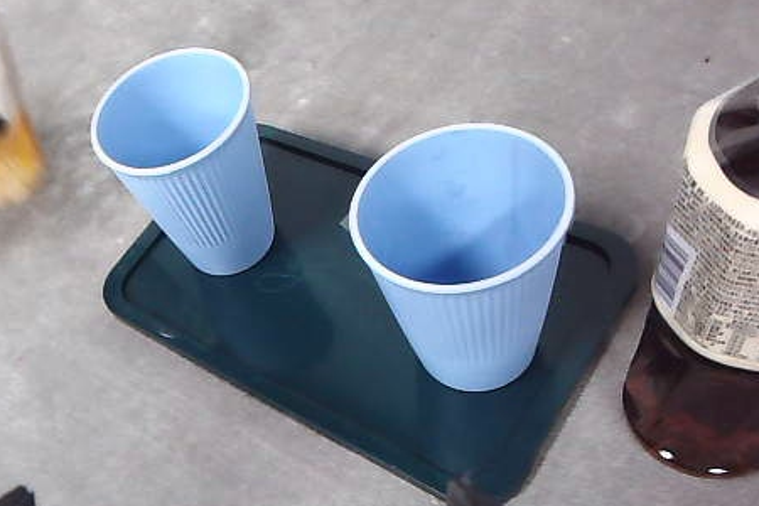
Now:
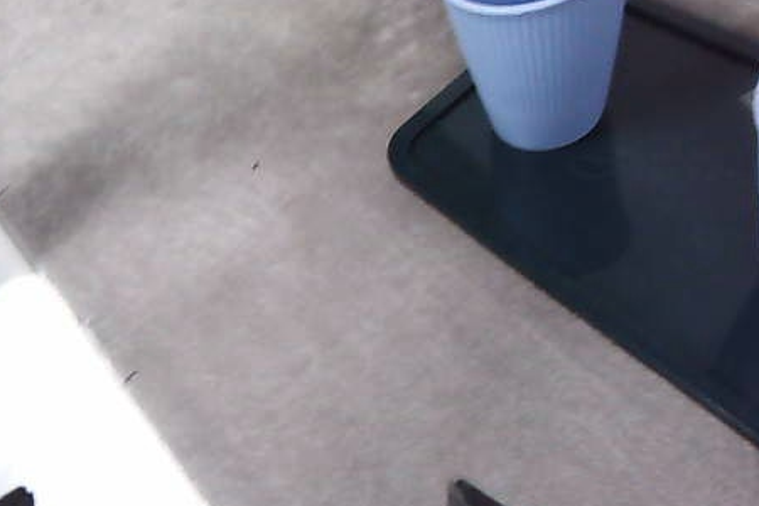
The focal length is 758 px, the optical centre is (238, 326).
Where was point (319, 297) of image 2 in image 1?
[61, 444]
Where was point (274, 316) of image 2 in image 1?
[19, 472]
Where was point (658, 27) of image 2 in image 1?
[304, 158]
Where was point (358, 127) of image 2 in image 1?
[75, 275]
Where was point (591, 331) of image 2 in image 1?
[298, 426]
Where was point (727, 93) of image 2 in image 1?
hidden
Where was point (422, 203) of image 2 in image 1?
[142, 336]
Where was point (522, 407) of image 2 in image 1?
out of view
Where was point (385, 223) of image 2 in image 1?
[112, 361]
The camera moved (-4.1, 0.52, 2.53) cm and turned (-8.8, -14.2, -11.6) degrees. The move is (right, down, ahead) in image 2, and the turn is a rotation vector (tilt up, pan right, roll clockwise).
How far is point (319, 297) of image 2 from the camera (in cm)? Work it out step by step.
In image 1: (61, 444)
Lens distortion: small
Without the rotation = (61, 444) rotated by (8.8, 14.2, 11.6) degrees = (244, 307)
Disparity in x = 244 - 319 = -75 px
Pixels from centre = 244 - 238 = 6 px
Depth = (focal length · move right - pixels from centre · move ahead) / disparity = (758 · (-4.1) - 6 · 2.53) / (-75) = (-3107.8 - 15.18) / (-75) = -3122.98 / (-75) = 41.6 cm
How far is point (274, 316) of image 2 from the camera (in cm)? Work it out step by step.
In image 1: (19, 472)
Lens distortion: small
Without the rotation = (19, 472) rotated by (8.8, 14.2, 11.6) degrees = (202, 325)
Disparity in x = 202 - 274 = -72 px
Pixels from centre = 202 - 238 = -36 px
Depth = (focal length · move right - pixels from centre · move ahead) / disparity = (758 · (-4.1) - (-36) · 2.53) / (-72) = (-3107.8 - (-91.08)) / (-72) = -3016.72 / (-72) = 41.9 cm
